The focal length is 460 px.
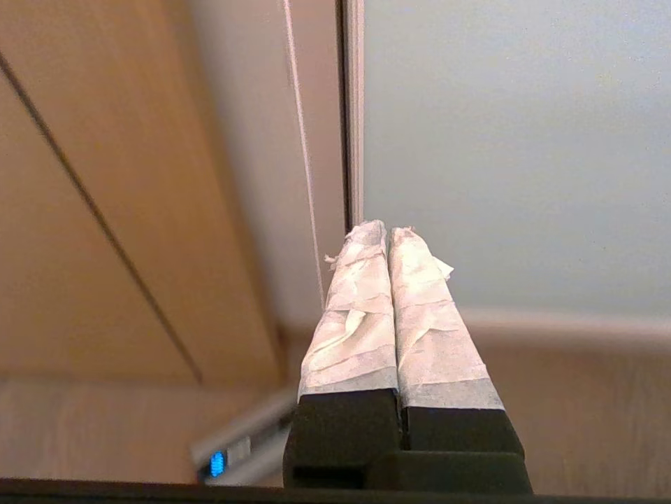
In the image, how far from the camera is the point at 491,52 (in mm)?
508

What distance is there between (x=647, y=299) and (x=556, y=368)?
206mm

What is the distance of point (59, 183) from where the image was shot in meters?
0.52

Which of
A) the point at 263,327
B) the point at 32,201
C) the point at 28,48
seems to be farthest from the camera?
the point at 263,327

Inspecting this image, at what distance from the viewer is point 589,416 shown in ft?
2.68

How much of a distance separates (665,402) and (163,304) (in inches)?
35.60

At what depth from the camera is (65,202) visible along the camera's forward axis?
0.54 m

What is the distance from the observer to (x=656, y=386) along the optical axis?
2.777 ft

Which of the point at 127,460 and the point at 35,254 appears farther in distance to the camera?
the point at 127,460

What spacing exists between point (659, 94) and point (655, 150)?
84mm

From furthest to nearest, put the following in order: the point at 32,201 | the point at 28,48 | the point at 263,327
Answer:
the point at 263,327
the point at 32,201
the point at 28,48

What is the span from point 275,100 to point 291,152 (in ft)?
0.26

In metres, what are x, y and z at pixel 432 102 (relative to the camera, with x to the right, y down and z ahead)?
(0.120, -0.185, 0.564)

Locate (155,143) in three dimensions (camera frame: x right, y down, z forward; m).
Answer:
(-0.184, -0.111, 0.466)

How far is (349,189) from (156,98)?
0.32 m

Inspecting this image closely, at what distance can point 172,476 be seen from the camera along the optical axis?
792 millimetres

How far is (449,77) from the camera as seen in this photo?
0.54 metres

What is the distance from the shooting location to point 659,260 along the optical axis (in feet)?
2.37

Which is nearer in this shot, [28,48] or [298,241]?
[28,48]

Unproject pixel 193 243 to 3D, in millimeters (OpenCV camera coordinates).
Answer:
(-179, -10, 575)

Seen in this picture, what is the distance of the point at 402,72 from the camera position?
53.9 cm

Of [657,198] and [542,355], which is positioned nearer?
[657,198]

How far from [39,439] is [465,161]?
914mm
